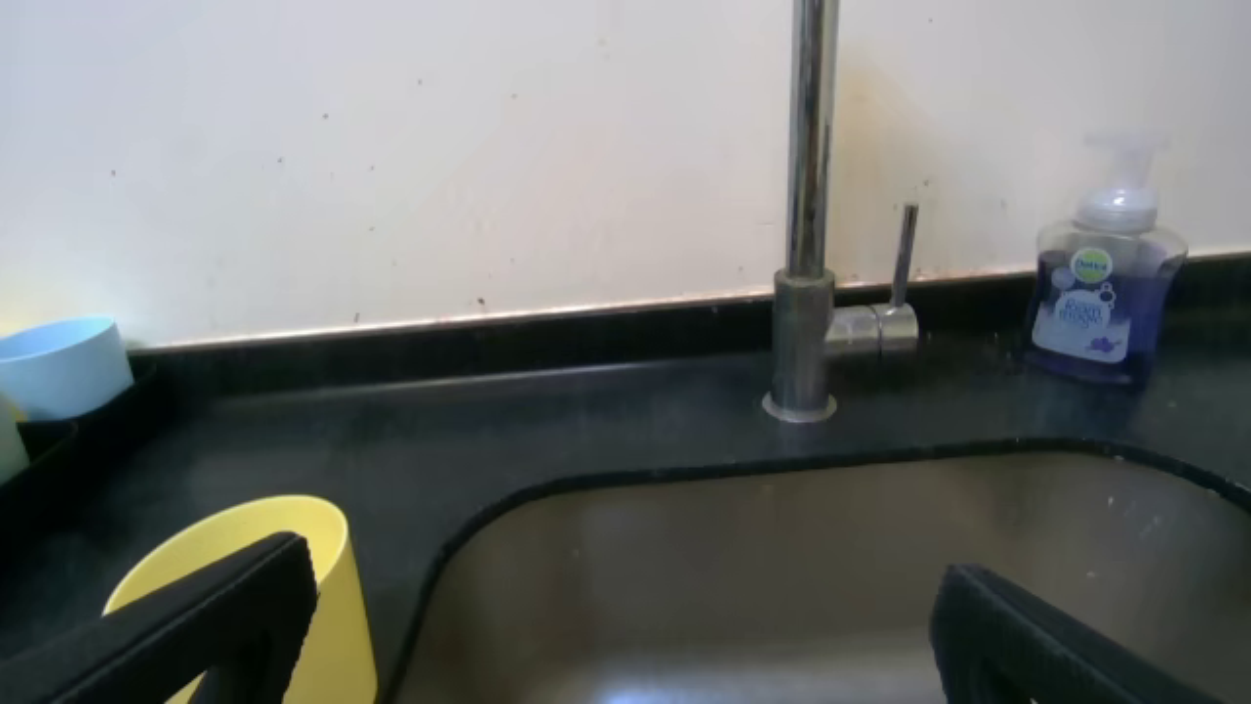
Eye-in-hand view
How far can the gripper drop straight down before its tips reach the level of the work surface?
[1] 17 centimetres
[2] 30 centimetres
1
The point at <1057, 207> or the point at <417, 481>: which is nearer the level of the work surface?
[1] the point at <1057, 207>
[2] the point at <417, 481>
2
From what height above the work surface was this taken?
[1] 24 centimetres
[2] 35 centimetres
1
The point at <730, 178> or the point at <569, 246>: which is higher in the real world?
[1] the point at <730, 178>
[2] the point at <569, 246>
1
